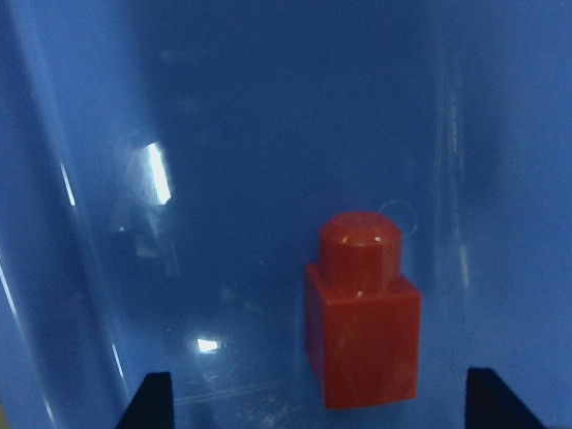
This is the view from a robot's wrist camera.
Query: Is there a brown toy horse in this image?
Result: No.
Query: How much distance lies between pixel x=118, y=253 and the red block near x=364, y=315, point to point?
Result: 8.3 centimetres.
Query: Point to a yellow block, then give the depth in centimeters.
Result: No yellow block in view.
